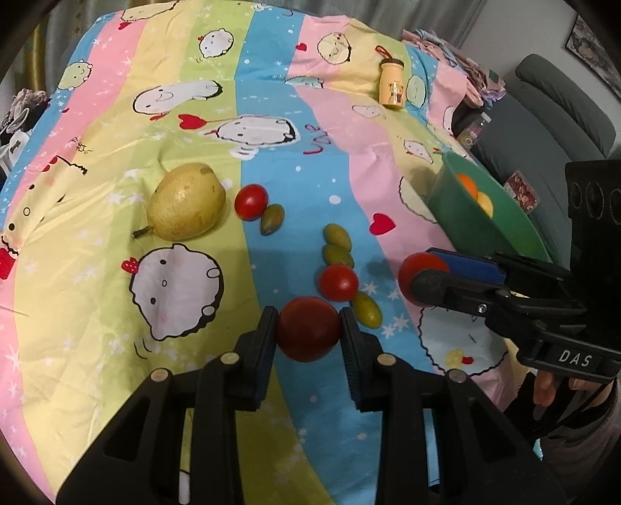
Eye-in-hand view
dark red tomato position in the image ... 309,334
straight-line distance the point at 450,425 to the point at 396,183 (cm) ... 25.8
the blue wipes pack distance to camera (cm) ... No blue wipes pack in this image
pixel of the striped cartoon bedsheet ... 117,291
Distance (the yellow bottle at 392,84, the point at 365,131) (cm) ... 26.6
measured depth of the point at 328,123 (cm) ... 32.7
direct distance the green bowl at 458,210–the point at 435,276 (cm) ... 13.7
